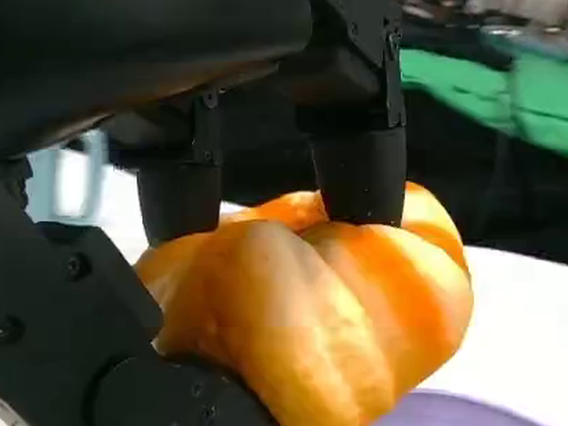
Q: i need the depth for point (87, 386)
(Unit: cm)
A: 8.4 cm
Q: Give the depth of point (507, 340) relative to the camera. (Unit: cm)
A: 35.7 cm
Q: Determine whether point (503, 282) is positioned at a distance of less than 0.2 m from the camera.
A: no
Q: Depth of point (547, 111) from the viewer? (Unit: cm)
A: 63.0 cm
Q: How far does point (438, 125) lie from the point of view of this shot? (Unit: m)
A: 0.617 m
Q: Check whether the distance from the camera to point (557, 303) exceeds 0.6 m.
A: no
